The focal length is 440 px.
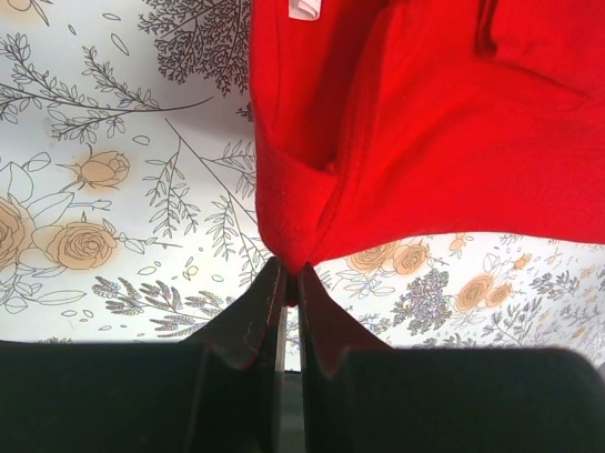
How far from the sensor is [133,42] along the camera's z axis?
0.160 meters

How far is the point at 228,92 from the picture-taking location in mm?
187

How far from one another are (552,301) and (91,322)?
1.494 feet

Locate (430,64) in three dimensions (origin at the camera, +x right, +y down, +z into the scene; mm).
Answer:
(62, -79, 211)

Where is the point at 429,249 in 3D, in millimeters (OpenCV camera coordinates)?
(92, 16, 318)

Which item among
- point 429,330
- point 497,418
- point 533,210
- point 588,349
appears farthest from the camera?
point 588,349

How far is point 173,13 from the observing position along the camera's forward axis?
0.161 metres

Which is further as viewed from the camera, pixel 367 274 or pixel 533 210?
pixel 533 210

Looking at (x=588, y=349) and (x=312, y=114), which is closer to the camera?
(x=312, y=114)

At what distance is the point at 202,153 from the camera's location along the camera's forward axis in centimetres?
19.8

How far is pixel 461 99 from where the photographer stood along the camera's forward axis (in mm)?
232

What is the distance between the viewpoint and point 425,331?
383 mm

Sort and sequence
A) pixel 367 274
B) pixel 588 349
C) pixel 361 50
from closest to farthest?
pixel 361 50, pixel 367 274, pixel 588 349

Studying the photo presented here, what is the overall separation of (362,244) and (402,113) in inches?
3.24

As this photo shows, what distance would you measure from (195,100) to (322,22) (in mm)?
63

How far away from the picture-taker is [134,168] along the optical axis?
18.7 centimetres

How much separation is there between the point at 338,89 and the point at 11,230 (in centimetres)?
15.4

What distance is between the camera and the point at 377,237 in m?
0.266

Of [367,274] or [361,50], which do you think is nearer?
[361,50]

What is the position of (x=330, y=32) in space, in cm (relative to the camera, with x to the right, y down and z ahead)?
(1.2, -8.4, 18.6)

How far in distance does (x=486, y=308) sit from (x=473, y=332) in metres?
0.031

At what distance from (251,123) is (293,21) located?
0.048 m

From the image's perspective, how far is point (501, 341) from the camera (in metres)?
0.470
